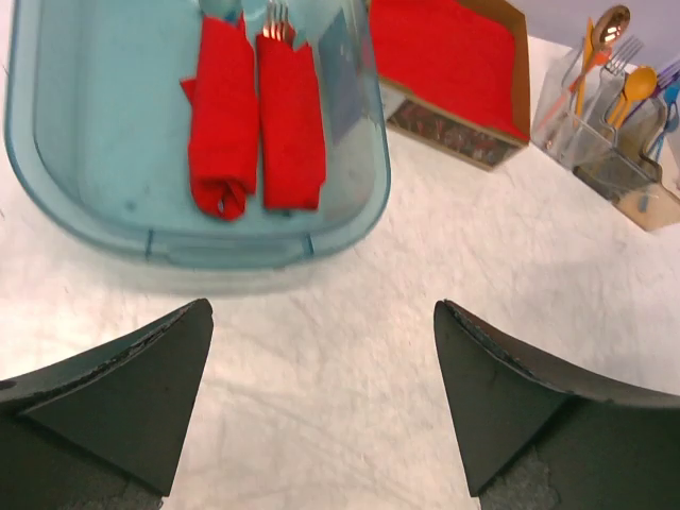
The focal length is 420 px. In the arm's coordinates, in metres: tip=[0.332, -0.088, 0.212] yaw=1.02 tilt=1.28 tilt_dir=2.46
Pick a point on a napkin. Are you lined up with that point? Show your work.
Napkin: pixel (293, 143)
Where the gripper would land if lowered straight down: (228, 365)
Error right in the picture ≈ 0.031 m
Error up in the picture ≈ 0.189 m
Picture right, in the arm's axes = (cos(yaw), sin(yaw)) = (cos(1.02), sin(1.02)) = (0.523, 0.852)
Picture up, in the arm's axes = (-sin(yaw), cos(yaw)) = (-0.852, 0.523)
Move = error right * picture right + error up * picture up = 0.031 * (0.523, 0.852) + 0.189 * (-0.852, 0.523) = (-0.145, 0.125) m
Goal = tip + move = (0.332, -0.088) + (-0.145, 0.125) = (0.187, 0.037) m
Distance to move = sqrt((-0.145)^2 + 0.125^2) = 0.191 m
Lined up (within 0.02 m)? 0.191 >= 0.02, so no
